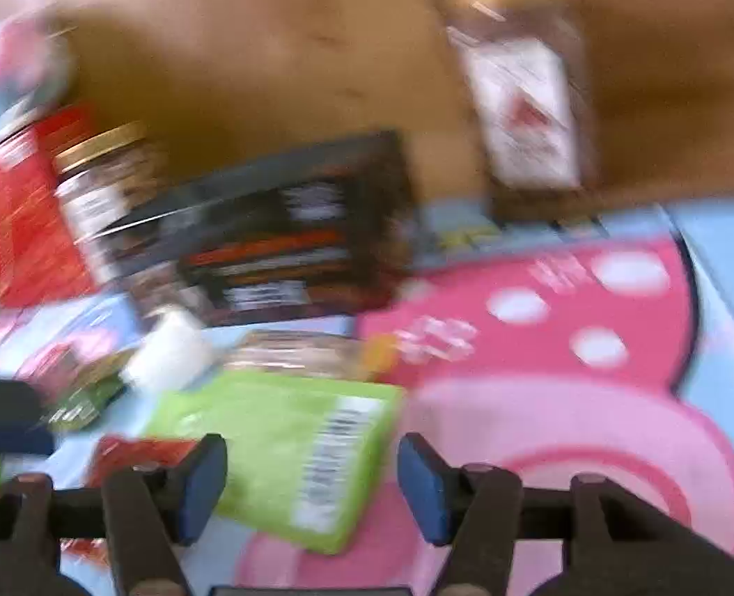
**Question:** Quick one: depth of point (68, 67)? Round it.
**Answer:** 47 cm

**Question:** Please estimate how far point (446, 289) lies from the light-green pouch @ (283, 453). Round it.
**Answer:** 14 cm

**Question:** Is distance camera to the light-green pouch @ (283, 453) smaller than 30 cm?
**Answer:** yep

